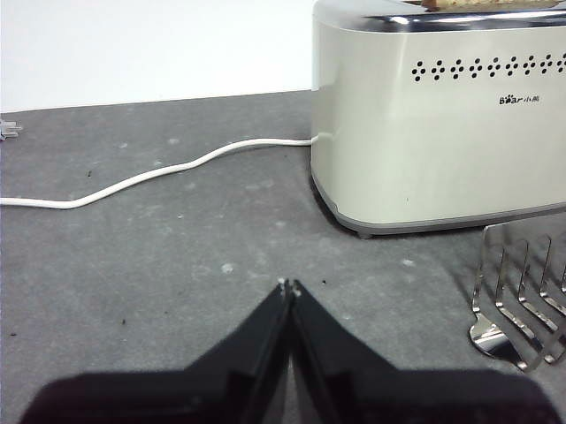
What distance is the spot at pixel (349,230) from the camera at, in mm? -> 368mm
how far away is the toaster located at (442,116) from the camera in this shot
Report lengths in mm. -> 287mm
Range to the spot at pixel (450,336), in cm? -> 26cm
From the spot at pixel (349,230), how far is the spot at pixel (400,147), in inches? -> 4in
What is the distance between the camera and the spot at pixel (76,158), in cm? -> 52cm
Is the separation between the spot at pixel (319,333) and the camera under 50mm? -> No
